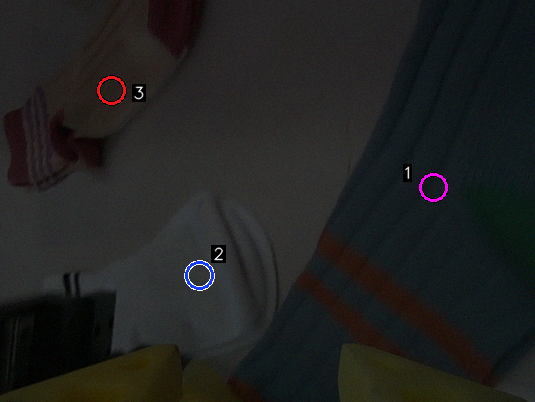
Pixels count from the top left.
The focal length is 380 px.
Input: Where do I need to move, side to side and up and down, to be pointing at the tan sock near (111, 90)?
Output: 4.2 in to the left, then 1.5 in up
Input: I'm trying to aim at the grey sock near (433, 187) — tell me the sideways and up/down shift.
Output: 2.5 in to the right, then 0.9 in up
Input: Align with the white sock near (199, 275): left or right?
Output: left
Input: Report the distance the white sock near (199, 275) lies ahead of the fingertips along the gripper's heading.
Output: about 4.9 in
